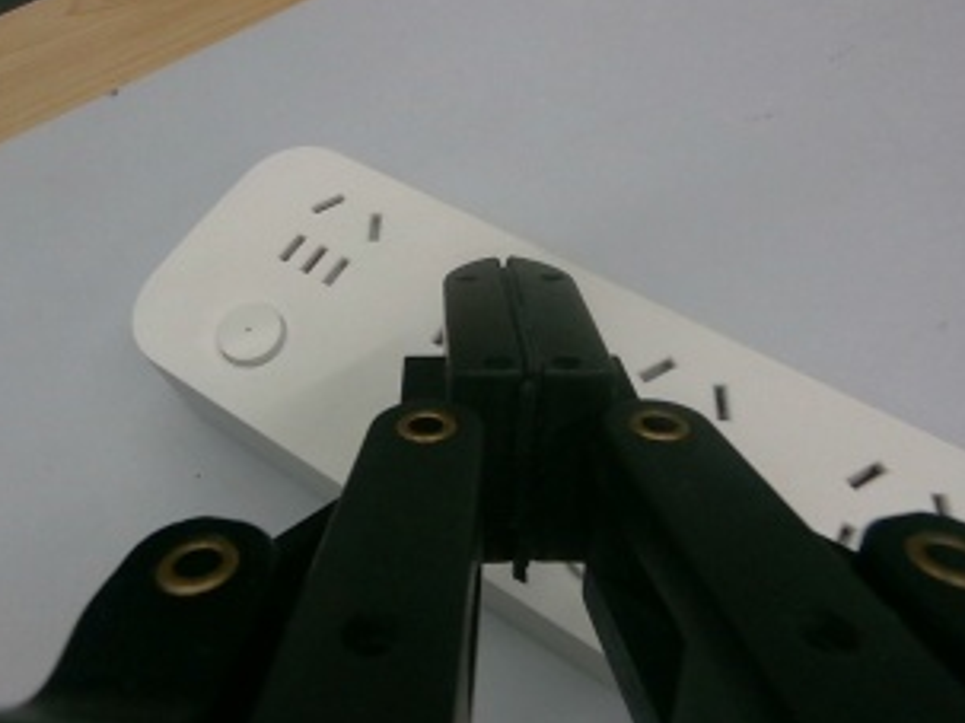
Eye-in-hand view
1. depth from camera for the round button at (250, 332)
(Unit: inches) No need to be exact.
6 inches.
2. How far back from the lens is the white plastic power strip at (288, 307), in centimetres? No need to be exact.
Somewhere near 15 centimetres.
